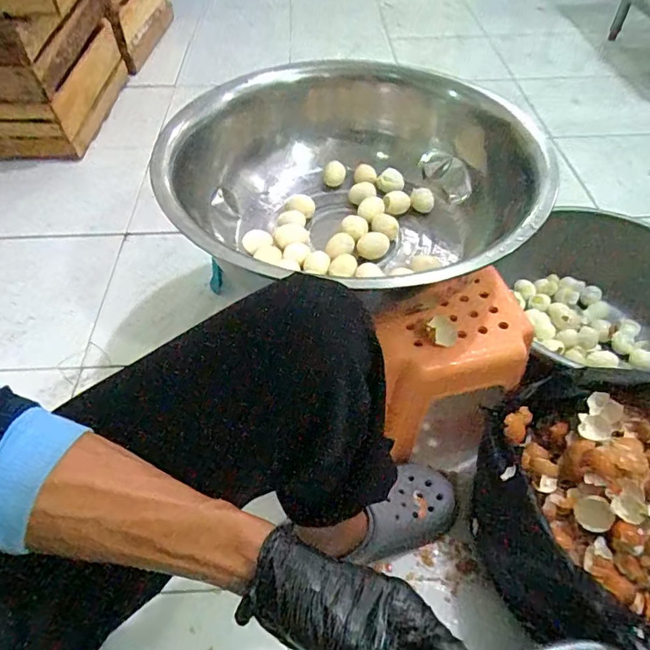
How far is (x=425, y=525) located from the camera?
2.394ft

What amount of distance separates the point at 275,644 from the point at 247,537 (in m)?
0.47

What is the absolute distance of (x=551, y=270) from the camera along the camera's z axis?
3.553ft

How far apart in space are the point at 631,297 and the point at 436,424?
0.49m

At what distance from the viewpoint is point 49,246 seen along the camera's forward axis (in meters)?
1.20

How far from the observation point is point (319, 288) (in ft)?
1.29

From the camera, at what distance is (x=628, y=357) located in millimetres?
953

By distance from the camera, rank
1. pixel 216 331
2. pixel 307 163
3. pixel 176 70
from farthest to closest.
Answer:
pixel 176 70 > pixel 307 163 > pixel 216 331

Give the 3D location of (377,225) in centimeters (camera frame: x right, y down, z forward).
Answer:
(8.7, -16.5, 81.7)

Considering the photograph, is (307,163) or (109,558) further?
(307,163)

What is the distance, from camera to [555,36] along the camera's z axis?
5.177ft

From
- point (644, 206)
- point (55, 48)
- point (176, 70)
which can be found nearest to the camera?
point (55, 48)

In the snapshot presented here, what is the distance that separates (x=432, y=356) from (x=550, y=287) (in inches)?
19.51

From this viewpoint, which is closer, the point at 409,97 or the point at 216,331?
the point at 216,331

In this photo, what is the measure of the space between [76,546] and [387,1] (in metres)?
2.19

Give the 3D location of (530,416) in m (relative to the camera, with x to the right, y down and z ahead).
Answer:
(0.299, 0.133, 0.722)

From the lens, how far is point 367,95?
0.84 meters

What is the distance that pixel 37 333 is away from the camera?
3.329 feet

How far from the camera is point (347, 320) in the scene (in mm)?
393

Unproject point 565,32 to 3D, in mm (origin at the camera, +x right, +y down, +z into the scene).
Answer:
(747, -911, 1539)

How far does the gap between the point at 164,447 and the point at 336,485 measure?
0.16 meters

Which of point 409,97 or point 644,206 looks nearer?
point 409,97

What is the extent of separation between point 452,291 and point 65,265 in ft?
3.03
